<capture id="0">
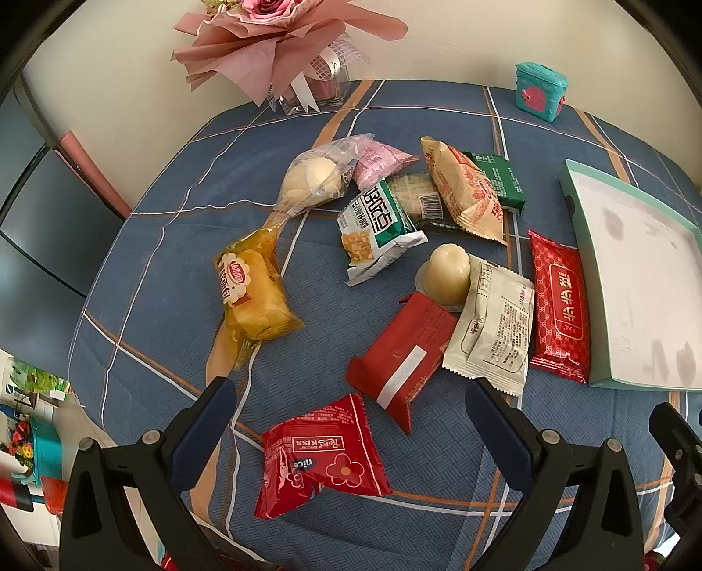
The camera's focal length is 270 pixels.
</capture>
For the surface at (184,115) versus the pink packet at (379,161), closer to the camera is the pink packet at (379,161).
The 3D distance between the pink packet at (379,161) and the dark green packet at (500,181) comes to 113 millimeters.
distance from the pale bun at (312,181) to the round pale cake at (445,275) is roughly 134 millimeters
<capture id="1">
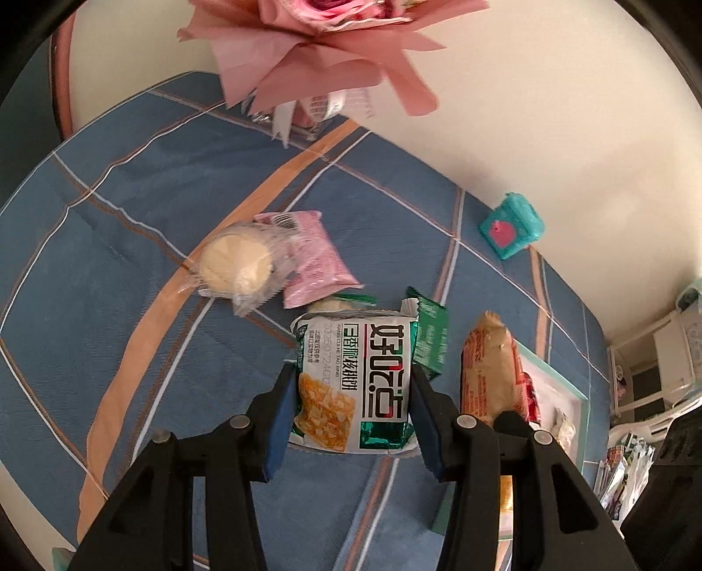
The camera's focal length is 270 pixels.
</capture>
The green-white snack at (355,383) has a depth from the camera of 110 millimeters.
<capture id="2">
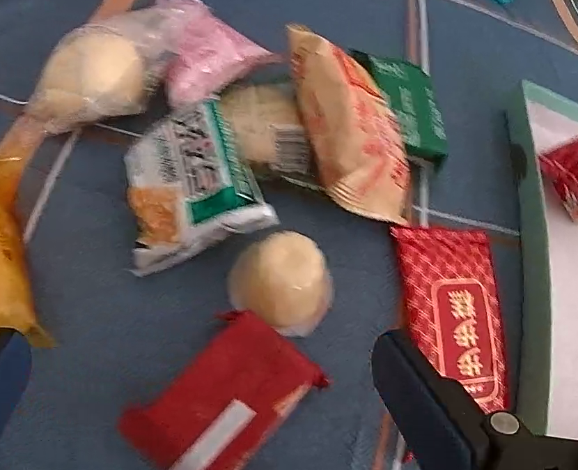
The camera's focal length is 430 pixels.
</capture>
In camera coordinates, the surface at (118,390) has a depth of 167 millimeters.
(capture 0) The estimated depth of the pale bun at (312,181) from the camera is 211 millimeters.
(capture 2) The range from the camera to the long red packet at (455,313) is 196 millimeters.
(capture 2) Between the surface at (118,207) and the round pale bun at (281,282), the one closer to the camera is the round pale bun at (281,282).
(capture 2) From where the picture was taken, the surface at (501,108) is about 276 millimeters away.
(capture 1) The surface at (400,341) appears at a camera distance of 113 millimeters.
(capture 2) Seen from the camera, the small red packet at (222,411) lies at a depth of 150 millimeters.
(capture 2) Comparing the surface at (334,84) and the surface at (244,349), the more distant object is the surface at (334,84).
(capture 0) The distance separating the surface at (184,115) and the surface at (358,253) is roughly 766 millimeters.
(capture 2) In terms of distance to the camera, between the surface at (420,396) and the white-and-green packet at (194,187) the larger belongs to the white-and-green packet at (194,187).
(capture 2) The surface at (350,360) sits 190 millimeters from the camera.
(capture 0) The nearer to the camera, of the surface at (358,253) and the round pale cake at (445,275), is the round pale cake at (445,275).
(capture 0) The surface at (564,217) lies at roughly 196 millimeters from the camera.
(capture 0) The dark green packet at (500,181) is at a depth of 198 millimeters.
